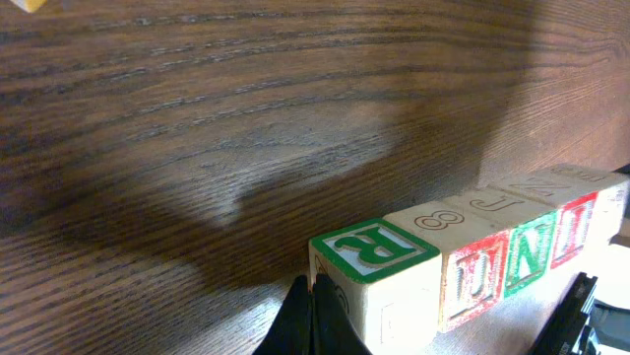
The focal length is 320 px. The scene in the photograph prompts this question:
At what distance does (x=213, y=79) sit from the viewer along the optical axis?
0.077 metres

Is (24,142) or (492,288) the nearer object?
(24,142)

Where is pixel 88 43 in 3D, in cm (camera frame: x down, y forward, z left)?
(-2.6, 6.0, 4.4)

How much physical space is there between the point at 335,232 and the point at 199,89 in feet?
0.194

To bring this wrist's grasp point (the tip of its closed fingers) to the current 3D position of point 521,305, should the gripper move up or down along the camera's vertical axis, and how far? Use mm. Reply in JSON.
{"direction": "down", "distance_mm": 86}

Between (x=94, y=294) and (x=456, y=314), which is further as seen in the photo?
(x=456, y=314)

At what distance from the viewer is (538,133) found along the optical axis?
23.3cm

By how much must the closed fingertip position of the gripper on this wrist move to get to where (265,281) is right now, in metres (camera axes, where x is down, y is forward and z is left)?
(-0.002, 0.002, 0.015)

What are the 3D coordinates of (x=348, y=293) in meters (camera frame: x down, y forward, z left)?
(0.030, 0.083, -0.008)

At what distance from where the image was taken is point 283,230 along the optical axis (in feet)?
0.323

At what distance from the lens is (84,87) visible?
2.41 inches

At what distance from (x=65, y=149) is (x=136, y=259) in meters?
0.028

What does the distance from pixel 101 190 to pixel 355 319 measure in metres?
0.067

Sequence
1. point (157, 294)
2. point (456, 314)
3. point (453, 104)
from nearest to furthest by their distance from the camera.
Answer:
point (157, 294) → point (456, 314) → point (453, 104)

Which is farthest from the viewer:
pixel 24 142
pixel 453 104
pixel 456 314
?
pixel 453 104

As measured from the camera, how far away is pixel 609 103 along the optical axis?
37.7cm

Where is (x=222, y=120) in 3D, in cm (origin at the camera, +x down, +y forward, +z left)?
(-1.4, 8.0, 2.3)

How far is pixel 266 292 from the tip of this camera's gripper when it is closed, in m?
0.015

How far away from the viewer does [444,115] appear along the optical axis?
0.477ft

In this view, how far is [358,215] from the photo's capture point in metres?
0.119

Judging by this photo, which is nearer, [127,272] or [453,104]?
[127,272]

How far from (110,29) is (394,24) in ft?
0.292

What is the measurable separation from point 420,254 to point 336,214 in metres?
0.032

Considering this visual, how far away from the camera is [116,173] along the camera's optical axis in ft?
0.220

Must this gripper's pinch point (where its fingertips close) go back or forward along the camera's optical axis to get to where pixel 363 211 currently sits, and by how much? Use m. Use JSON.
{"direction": "forward", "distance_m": 0.026}

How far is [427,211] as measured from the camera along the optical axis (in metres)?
0.118

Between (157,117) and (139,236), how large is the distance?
2.7 centimetres
